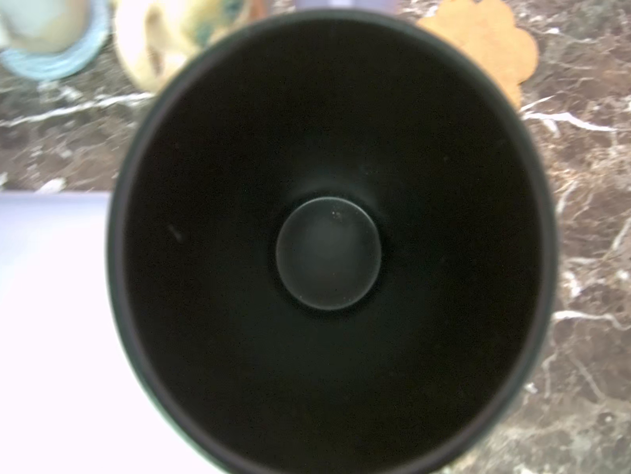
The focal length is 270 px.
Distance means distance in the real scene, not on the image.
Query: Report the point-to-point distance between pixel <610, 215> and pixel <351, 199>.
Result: 24.0 centimeters
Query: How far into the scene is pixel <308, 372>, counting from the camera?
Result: 9.0 centimeters
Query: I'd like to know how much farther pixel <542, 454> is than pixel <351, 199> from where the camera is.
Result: 4.6 centimeters
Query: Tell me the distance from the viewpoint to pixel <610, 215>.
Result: 21.2 centimeters
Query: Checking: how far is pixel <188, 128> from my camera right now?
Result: 6.2 centimeters
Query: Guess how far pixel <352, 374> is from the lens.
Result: 8.8 centimeters
